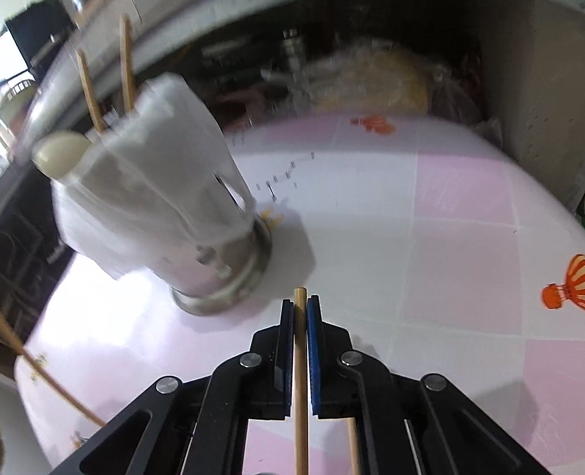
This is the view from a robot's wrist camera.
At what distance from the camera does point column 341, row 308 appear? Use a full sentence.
Point column 341, row 308 is at a depth of 19.4 centimetres.
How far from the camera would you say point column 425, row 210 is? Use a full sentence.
Seen from the camera, point column 425, row 210 lies at a depth of 21.9 centimetres.
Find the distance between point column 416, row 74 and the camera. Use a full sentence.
Point column 416, row 74 is at a depth of 32.9 centimetres.
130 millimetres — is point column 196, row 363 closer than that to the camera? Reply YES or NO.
NO
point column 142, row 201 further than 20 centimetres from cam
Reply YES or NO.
NO
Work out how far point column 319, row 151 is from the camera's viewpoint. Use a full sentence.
In camera coordinates, point column 319, row 151 has a depth of 31.2 centimetres.
